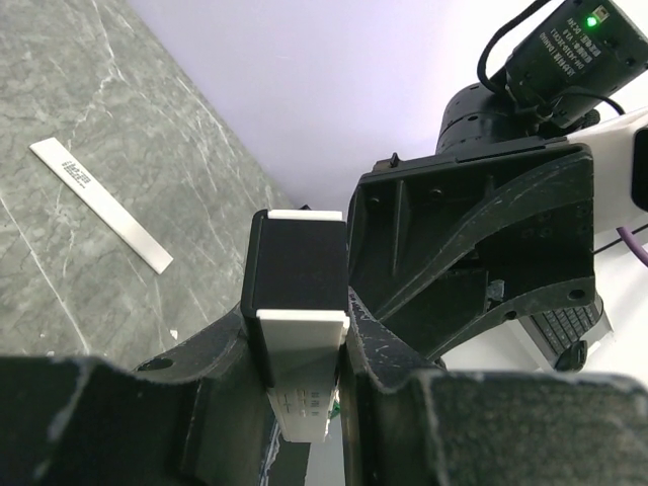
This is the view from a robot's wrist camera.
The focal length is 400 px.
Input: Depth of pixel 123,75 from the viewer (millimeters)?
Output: 503 millimetres
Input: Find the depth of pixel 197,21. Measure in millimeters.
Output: 657 millimetres
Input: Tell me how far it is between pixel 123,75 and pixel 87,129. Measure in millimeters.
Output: 146 millimetres
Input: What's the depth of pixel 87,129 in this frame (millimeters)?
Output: 399 millimetres
